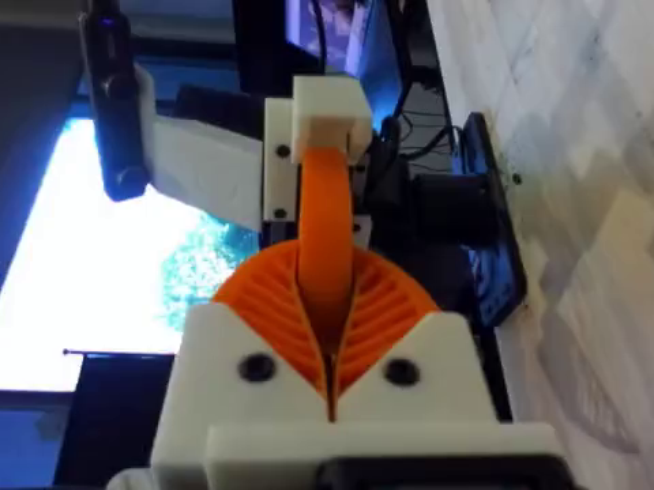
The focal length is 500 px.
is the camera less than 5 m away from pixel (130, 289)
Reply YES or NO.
YES
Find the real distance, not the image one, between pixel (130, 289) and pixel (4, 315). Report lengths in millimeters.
My estimate is 582 mm.
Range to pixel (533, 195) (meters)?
It's 0.377 m away.
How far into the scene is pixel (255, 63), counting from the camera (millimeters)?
1884 mm.
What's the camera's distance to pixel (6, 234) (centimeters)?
I'd say 257.6 cm.
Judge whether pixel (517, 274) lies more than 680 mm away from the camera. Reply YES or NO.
NO
